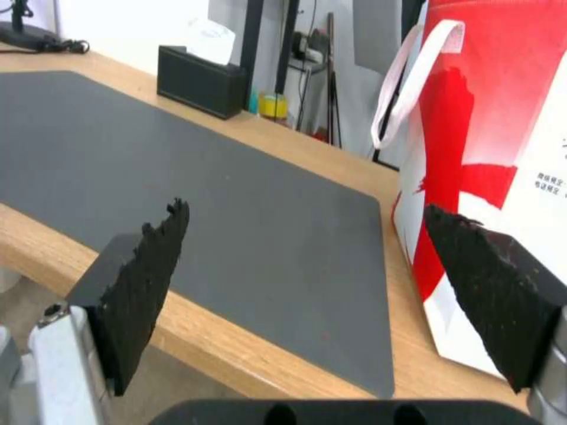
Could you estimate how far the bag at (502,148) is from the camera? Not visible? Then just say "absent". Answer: It's about 25.7 cm away.
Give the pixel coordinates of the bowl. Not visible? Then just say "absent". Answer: absent
